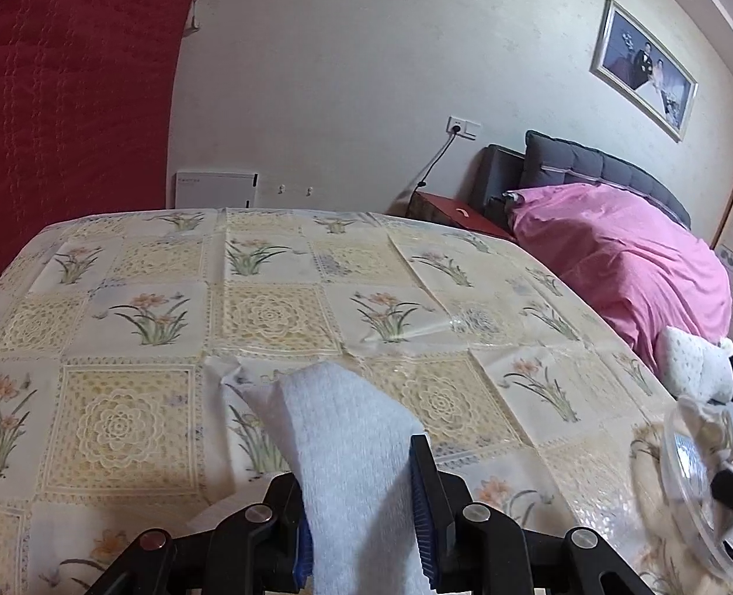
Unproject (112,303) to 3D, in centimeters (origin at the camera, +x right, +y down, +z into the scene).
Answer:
(-20.7, -0.4, 24.2)

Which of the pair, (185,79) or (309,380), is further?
(185,79)

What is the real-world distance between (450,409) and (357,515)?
6.80 inches

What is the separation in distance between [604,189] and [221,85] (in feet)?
6.002

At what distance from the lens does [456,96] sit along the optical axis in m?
1.540

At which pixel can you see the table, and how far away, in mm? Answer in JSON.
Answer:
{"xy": [146, 315], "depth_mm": 240}

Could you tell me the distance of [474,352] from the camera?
0.296m

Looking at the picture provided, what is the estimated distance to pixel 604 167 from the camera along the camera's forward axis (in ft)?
5.181

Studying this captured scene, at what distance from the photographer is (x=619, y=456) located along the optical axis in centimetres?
22.8

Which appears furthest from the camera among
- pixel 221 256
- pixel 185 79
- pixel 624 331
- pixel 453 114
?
pixel 453 114

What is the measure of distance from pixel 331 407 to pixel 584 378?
1.051 ft

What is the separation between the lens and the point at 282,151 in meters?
1.557

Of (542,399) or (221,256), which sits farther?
(221,256)

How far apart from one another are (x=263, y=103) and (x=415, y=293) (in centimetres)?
147.3

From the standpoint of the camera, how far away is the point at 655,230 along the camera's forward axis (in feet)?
3.814

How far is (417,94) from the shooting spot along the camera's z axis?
59.68 inches

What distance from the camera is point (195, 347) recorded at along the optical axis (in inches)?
8.89

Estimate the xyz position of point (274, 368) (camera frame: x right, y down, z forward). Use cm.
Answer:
(-6.0, 4.5, 22.8)
